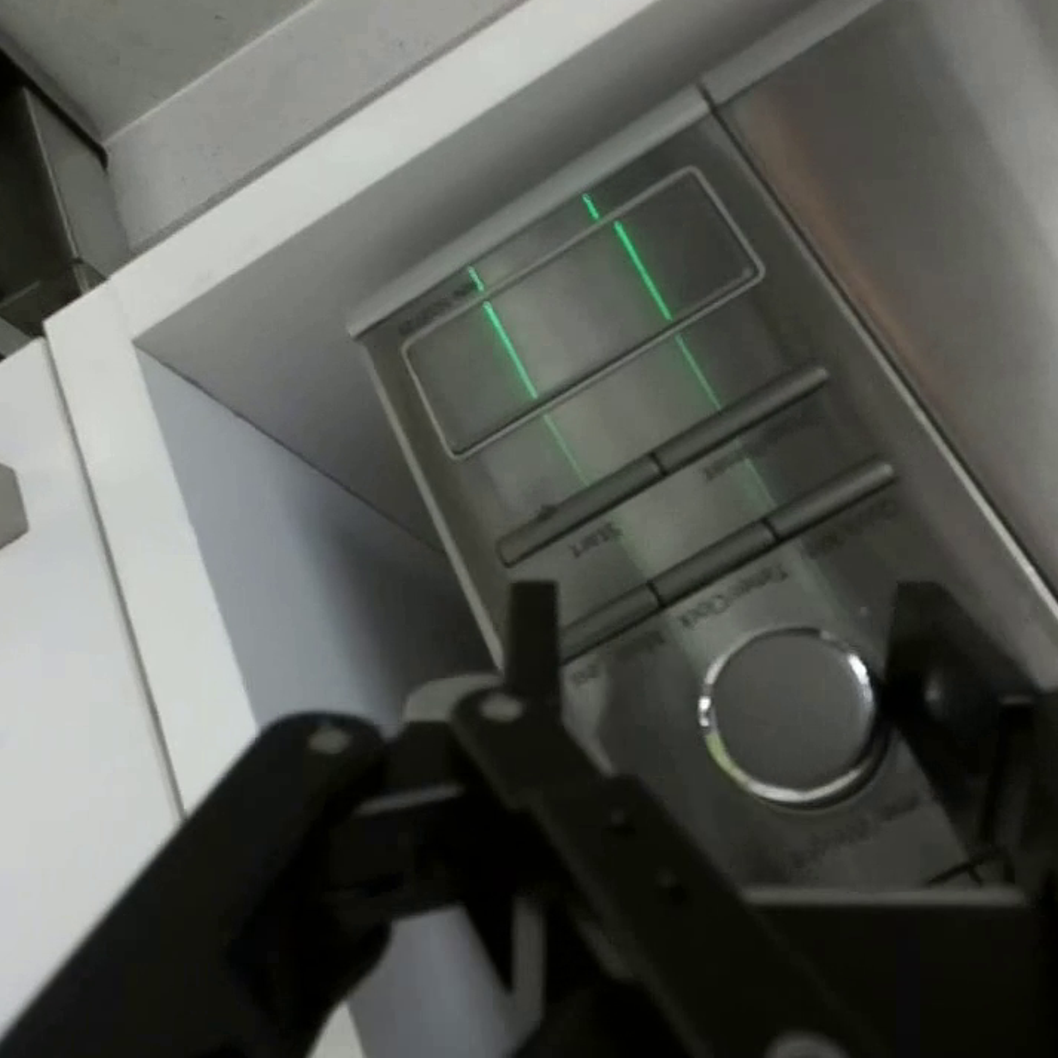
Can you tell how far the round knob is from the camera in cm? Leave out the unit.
16.4
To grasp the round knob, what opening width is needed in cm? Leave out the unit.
2.6
